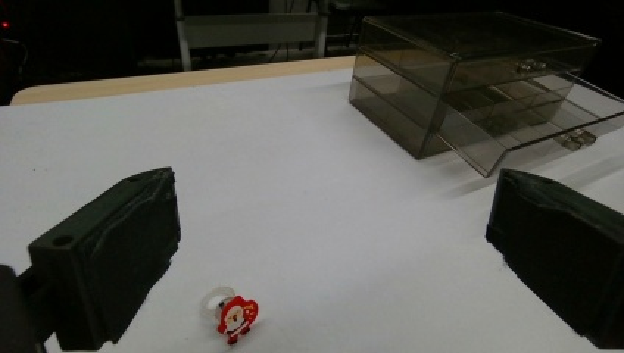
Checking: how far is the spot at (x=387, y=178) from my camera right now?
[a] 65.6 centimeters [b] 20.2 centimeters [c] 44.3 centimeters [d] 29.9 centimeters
d
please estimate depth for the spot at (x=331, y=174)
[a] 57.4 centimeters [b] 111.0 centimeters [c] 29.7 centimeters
c
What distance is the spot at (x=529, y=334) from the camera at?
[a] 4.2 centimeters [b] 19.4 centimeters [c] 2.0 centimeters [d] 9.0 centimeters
b
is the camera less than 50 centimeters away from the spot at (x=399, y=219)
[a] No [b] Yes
b
